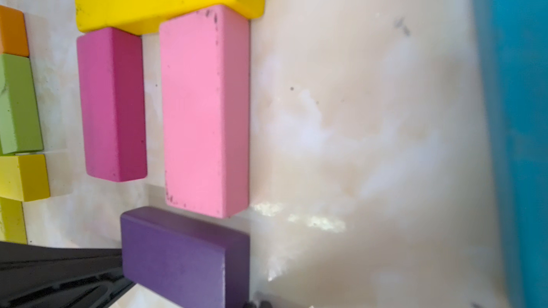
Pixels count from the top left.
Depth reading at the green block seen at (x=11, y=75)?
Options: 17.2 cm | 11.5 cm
17.2 cm
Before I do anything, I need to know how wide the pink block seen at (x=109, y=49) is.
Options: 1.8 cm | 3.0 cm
3.0 cm
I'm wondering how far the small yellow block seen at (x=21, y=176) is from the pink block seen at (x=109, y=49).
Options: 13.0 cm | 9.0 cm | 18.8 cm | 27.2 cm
13.0 cm
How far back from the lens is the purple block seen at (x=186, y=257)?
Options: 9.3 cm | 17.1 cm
9.3 cm
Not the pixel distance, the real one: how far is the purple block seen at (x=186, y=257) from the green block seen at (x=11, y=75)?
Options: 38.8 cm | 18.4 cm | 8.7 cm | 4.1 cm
18.4 cm
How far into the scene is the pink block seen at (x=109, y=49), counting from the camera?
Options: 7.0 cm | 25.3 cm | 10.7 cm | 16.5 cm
10.7 cm
